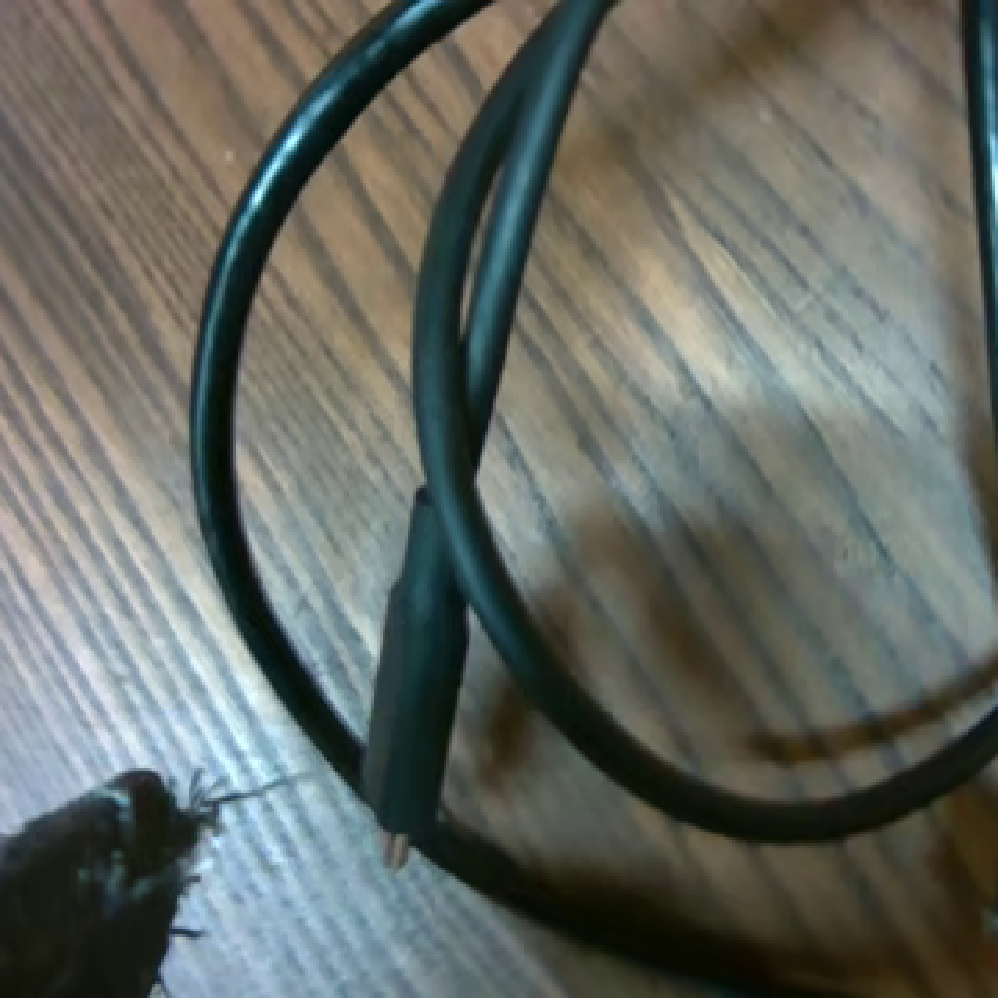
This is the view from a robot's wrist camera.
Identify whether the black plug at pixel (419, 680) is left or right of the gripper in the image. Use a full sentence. For alignment with the black plug at pixel (419, 680), the direction of travel is left.
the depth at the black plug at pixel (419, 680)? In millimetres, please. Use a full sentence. Looking through the camera, the black plug at pixel (419, 680) is about 85 mm away.
